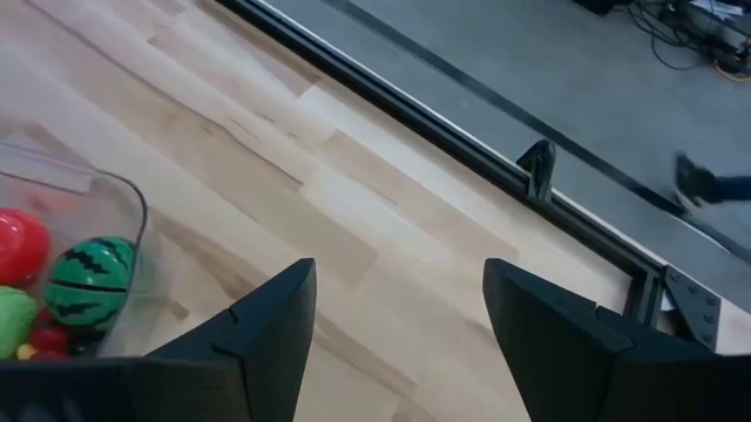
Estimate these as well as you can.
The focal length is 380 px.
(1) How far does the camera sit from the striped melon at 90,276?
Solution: 9.2 in
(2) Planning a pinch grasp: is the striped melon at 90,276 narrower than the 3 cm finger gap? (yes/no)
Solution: no
